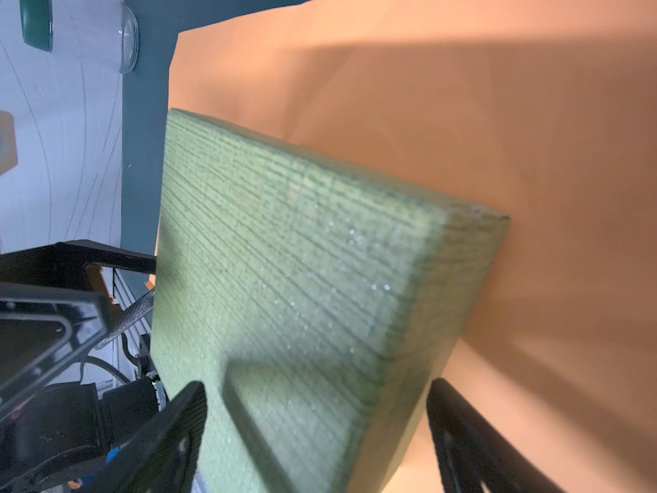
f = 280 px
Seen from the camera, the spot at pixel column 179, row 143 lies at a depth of 11.5 cm.
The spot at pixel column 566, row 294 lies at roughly 9.6 cm from the camera.
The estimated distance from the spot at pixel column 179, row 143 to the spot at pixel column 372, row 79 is 9.5 cm.
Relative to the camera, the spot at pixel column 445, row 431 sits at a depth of 8.4 cm.
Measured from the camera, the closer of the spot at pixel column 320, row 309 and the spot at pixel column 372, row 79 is the spot at pixel column 320, row 309.
